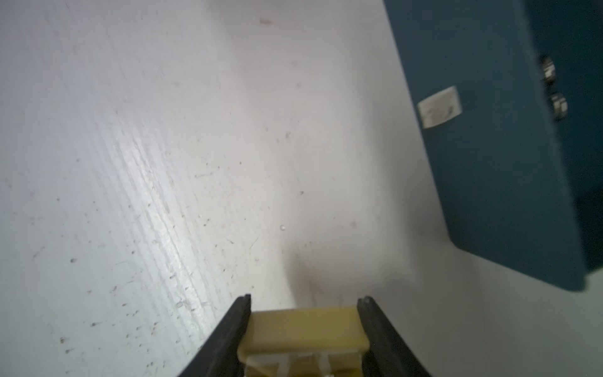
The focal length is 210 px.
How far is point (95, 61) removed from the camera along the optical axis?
0.401 feet

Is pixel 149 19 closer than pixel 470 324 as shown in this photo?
Yes

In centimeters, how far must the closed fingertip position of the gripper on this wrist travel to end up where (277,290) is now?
4.5

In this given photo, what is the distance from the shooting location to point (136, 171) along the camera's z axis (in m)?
0.125

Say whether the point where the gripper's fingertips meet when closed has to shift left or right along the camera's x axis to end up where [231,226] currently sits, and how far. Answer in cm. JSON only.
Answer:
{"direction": "left", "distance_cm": 4.5}

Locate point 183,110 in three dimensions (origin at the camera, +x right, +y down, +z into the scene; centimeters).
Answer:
(-7.2, -4.3, 12.8)

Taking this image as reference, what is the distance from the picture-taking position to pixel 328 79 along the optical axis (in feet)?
0.461

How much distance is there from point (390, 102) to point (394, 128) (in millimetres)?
17

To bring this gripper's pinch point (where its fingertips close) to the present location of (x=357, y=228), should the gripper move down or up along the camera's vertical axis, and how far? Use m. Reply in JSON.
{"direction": "up", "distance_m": 0.024}

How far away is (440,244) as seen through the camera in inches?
5.96

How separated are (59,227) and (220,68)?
125 millimetres

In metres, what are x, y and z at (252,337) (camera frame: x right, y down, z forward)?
(-0.018, 0.049, 0.074)

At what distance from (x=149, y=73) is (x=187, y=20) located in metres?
0.038

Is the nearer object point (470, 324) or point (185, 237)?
point (185, 237)

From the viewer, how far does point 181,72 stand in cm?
12.8

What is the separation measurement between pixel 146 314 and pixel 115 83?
128 millimetres

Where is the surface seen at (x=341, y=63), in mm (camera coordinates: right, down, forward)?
(26, -77, 142)

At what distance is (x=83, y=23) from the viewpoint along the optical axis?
0.121 meters

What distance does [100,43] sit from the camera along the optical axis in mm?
123

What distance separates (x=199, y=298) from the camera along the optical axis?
0.424 feet

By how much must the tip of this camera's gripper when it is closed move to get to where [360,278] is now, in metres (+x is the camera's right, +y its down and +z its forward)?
(0.038, 0.007, 0.048)

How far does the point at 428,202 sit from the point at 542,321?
128 millimetres

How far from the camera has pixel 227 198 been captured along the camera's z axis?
131 millimetres

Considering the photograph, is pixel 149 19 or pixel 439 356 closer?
pixel 149 19

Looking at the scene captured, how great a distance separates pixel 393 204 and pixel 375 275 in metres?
0.047
